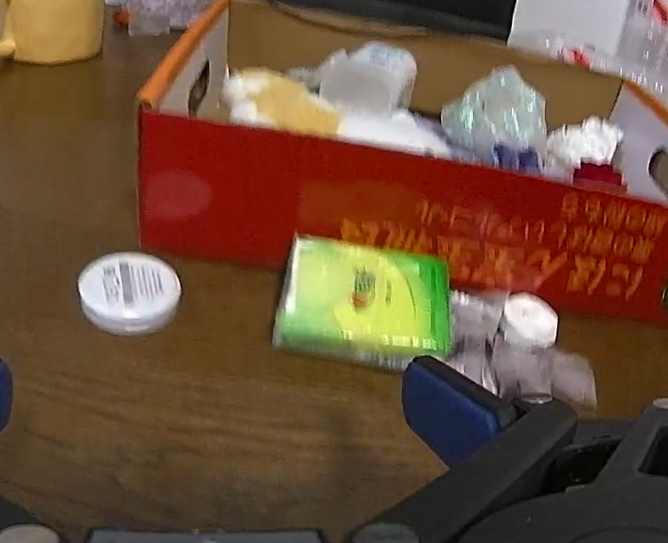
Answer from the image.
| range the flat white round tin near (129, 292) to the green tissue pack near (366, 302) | 9.2 centimetres |
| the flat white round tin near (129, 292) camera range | 23.1 centimetres |
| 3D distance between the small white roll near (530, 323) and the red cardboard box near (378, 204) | 8.8 centimetres |
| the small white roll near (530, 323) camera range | 26.7 centimetres |
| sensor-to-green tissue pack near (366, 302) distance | 23.6 centimetres |
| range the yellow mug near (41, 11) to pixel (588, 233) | 42.1 centimetres |
